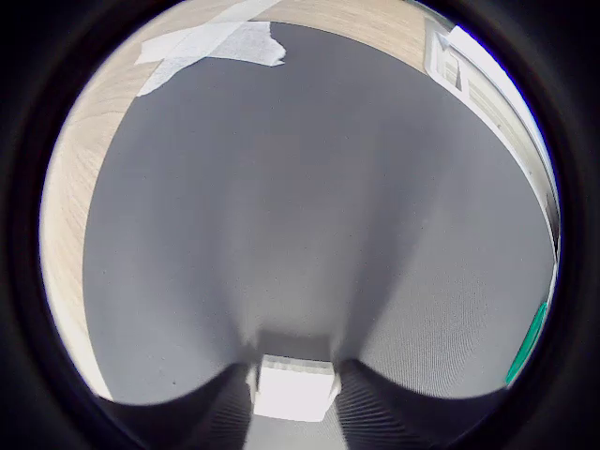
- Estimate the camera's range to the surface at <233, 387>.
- The depth is 6.2 centimeters.
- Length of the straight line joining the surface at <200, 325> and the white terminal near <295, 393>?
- Best guess: 3.9 centimeters.
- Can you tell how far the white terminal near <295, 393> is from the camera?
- That's 6.1 centimeters.
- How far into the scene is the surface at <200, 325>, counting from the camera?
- About 7.7 centimeters.
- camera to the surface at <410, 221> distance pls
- The surface at <410, 221> sits about 7.7 centimeters away.
